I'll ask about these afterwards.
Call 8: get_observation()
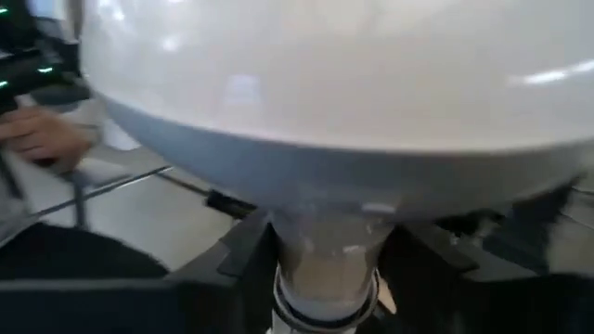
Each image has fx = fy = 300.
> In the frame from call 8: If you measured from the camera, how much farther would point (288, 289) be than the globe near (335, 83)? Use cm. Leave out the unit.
4.8
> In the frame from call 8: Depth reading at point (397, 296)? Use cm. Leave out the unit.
8.4
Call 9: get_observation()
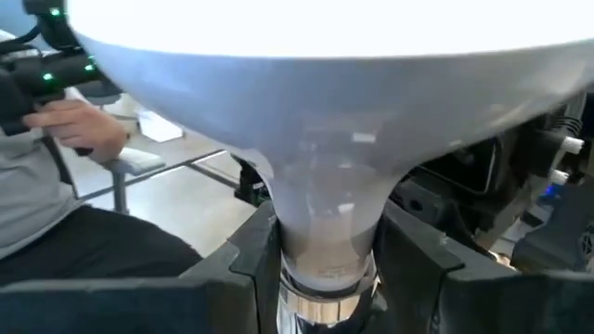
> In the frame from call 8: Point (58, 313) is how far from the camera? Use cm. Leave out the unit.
3.4
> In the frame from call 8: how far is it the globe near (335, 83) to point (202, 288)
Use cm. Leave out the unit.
3.7
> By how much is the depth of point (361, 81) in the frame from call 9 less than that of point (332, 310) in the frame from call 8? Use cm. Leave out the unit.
5.5
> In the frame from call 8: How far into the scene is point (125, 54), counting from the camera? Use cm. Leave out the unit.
5.8
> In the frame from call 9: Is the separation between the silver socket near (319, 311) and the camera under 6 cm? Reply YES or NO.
NO
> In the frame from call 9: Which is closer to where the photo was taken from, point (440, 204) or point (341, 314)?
point (341, 314)
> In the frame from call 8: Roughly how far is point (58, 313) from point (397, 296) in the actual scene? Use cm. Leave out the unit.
7.8
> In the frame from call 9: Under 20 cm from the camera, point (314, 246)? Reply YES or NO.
YES
